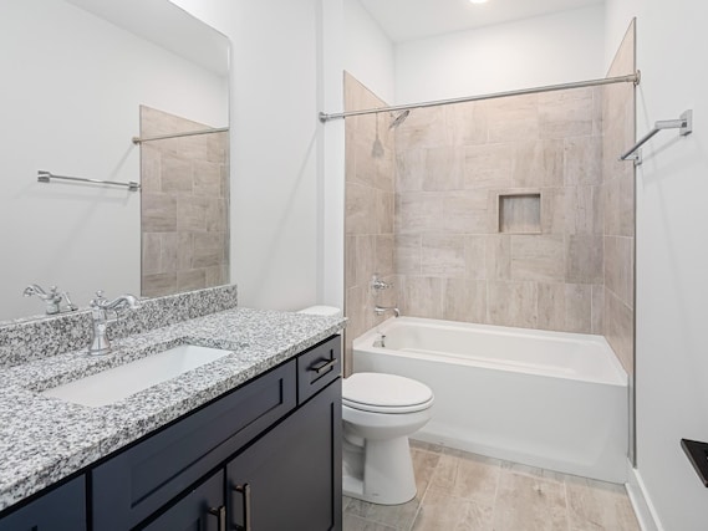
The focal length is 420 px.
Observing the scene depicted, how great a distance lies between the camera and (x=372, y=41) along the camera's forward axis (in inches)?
114

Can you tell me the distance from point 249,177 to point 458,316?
197 centimetres

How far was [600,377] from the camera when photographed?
7.30ft

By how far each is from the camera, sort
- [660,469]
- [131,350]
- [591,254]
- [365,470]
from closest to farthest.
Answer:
[131,350] < [660,469] < [365,470] < [591,254]

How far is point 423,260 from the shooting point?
326cm

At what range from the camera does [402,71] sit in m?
3.27

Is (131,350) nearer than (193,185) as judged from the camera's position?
Yes

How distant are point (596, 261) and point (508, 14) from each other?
178 cm

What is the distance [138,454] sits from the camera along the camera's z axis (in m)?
0.74

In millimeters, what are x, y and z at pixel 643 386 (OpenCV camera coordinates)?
(1259, 524, 1775)

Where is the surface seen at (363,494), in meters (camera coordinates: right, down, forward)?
(0.05, 1.07, 1.95)

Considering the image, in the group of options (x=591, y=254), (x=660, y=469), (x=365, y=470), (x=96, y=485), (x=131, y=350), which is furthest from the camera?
(x=591, y=254)

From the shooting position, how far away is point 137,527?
0.74 m

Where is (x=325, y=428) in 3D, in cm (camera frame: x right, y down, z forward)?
(-9, 54, 139)

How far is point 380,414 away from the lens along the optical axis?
6.04 ft

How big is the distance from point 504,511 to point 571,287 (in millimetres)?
1601

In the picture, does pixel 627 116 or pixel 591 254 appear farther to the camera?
pixel 591 254

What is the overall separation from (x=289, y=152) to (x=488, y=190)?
1578 mm

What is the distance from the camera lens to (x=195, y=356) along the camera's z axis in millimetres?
1292

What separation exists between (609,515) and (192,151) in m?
2.32

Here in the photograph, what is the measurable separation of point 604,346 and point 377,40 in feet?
8.47

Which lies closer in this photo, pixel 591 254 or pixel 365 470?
pixel 365 470

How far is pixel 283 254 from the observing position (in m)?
2.10
